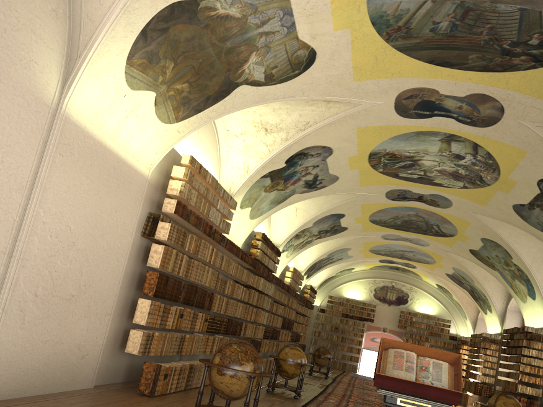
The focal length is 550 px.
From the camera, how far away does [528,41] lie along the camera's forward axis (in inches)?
376

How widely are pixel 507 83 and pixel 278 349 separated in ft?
58.9

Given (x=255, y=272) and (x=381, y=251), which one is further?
(x=381, y=251)

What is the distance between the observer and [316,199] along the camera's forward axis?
69.3 ft

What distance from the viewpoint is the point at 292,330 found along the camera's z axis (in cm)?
2941

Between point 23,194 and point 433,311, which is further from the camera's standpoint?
point 433,311

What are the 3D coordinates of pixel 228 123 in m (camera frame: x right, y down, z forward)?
(-1.10, -2.04, 14.17)

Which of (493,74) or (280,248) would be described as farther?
(280,248)

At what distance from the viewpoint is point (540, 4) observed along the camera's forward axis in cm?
859

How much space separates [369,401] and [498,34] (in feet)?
43.4

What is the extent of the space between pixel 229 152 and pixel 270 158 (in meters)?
1.14

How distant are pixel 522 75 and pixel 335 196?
10.7m

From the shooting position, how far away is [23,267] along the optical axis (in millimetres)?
7507

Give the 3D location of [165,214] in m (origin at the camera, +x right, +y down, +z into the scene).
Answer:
(-2.17, 0.22, 11.32)

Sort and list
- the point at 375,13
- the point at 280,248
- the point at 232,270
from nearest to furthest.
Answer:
the point at 375,13
the point at 232,270
the point at 280,248

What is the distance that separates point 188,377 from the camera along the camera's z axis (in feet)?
39.6

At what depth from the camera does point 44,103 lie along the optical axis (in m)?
7.55

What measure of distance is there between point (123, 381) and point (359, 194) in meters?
11.8

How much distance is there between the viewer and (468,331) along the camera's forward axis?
36915 millimetres

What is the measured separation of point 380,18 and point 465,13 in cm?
141

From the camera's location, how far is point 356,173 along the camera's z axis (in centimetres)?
1794

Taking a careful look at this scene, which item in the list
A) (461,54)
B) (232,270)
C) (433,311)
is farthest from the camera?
(433,311)

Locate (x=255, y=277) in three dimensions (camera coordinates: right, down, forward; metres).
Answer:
(-0.56, 2.50, 18.56)
